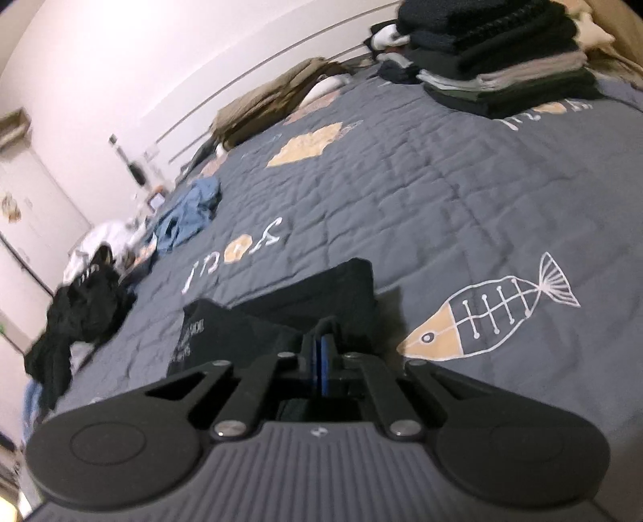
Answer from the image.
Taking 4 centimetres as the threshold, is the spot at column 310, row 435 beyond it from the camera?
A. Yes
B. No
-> A
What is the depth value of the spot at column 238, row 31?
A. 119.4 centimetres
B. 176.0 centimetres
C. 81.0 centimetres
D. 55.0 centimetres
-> A
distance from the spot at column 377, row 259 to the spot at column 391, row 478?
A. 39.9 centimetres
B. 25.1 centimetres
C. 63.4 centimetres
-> B
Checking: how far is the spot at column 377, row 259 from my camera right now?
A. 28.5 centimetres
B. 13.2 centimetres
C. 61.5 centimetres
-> A
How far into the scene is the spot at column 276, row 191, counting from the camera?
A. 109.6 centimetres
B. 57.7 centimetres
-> B
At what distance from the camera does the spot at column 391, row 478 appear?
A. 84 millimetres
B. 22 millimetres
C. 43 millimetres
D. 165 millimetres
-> C
